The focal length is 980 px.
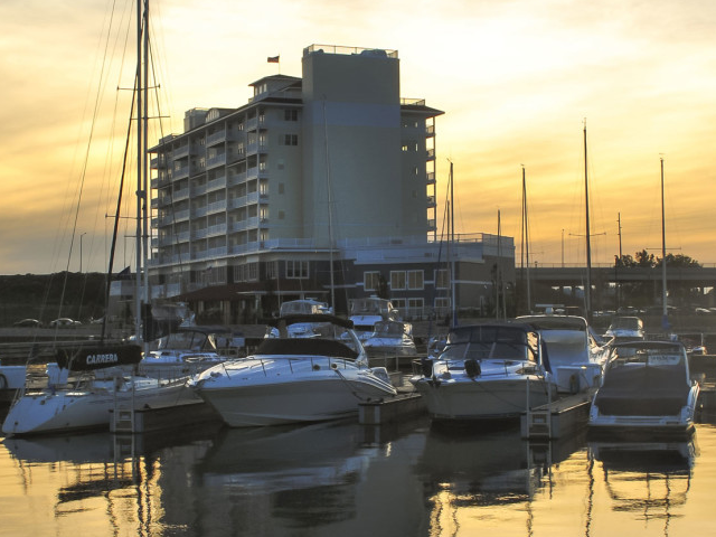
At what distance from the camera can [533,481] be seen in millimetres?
18140

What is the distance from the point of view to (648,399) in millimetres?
23474

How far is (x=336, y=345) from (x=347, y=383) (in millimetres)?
1137

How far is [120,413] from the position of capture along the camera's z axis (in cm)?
2630

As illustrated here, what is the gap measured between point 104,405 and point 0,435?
2886 mm

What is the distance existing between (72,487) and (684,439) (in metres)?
13.6

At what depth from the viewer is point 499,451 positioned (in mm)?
21920

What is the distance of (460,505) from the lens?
52.8 ft

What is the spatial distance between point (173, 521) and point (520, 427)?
1206 cm

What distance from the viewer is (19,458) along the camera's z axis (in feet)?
73.9

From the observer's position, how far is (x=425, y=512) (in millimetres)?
15512

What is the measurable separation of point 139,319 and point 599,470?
17.5m

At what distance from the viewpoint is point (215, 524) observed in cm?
1481

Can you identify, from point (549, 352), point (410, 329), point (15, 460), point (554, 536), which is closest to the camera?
point (554, 536)

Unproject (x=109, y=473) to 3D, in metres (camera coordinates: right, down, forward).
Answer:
(-5.10, 4.20, 19.96)

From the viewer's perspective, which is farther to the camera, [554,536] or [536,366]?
[536,366]

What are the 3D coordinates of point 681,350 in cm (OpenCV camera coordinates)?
(831, 211, 2523)

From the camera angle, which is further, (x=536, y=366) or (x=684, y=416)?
(x=536, y=366)

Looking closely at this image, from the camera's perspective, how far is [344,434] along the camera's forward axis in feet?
83.2

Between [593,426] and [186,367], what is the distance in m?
15.0

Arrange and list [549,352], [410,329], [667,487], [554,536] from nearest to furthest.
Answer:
[554,536] → [667,487] → [549,352] → [410,329]

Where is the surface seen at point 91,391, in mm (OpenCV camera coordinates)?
(-7501, 3445, 27416)

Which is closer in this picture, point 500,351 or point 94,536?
point 94,536
